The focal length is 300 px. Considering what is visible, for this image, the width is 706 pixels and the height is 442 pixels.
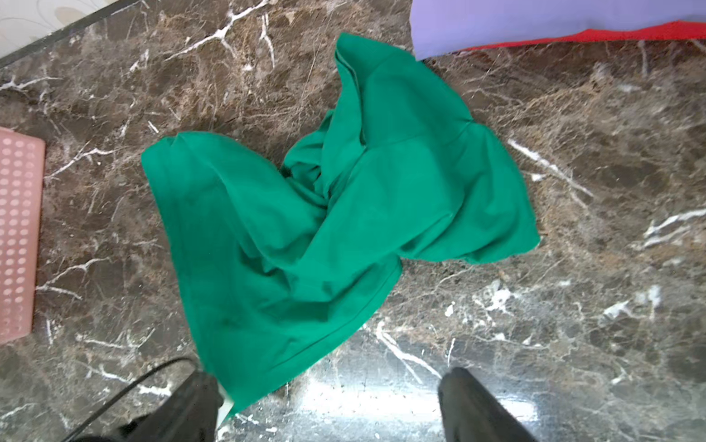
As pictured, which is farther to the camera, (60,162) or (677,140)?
(60,162)

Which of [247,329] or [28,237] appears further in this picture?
[28,237]

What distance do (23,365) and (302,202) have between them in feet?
1.960

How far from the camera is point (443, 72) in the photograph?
0.325 m

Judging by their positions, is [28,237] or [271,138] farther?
[28,237]

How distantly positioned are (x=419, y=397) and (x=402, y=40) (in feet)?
1.164

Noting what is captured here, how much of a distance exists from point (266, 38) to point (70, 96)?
1.229 feet

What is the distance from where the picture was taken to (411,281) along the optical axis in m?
0.329

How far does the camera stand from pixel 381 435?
335 mm

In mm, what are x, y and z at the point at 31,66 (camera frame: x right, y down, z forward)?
(-582, -259, 494)

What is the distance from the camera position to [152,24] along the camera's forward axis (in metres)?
0.425

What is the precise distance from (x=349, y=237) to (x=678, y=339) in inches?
11.10

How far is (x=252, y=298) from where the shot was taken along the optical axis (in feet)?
1.193

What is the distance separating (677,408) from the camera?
0.277 meters

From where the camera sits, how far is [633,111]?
28.6 centimetres

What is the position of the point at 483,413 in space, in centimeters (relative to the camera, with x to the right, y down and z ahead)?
(3.1, 4.4, 7.9)

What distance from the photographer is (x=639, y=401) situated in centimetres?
28.3

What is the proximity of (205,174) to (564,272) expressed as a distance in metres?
0.404

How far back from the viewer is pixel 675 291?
0.278 metres

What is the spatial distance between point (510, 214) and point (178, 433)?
0.294 m

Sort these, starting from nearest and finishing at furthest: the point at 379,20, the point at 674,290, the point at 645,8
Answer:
the point at 645,8
the point at 674,290
the point at 379,20

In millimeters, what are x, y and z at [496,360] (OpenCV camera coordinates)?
(136, 125, 310)

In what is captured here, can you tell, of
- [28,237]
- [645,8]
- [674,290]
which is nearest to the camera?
[645,8]
